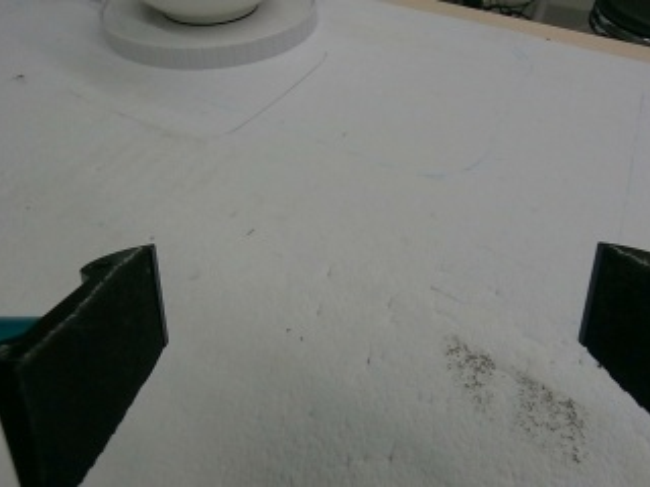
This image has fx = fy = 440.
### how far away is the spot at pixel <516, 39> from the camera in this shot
~13.2 inches.

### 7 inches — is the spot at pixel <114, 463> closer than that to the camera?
Yes.

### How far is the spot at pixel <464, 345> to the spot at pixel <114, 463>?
~4.9 inches.

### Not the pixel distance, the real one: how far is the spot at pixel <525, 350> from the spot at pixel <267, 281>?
~4.1 inches.

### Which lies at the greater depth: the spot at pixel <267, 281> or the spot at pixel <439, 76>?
The spot at pixel <439, 76>.

